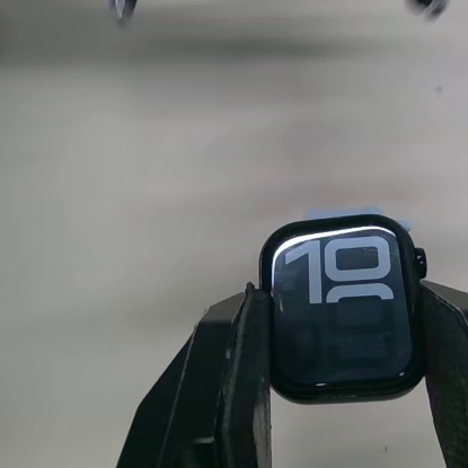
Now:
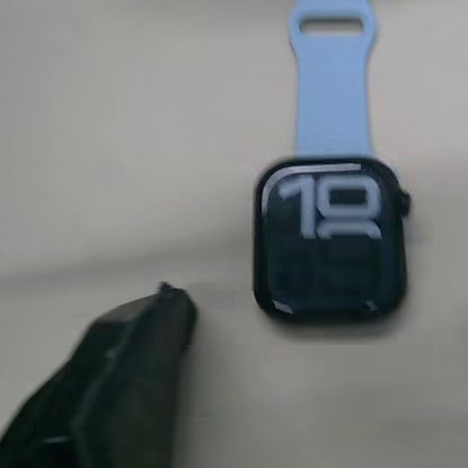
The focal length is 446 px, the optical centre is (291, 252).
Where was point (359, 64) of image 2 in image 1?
hidden
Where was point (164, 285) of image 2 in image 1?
on the gripper
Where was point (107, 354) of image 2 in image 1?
on the gripper
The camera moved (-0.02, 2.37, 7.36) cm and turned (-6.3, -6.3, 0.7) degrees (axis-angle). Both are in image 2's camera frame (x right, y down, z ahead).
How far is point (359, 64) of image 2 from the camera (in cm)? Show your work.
Same point in image 1: hidden, so can't triangulate
Depth ~ 12.6 cm
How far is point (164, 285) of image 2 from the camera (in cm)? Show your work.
Same point in image 1: it moves with the camera, so can't triangulate
Depth ~ 10.1 cm
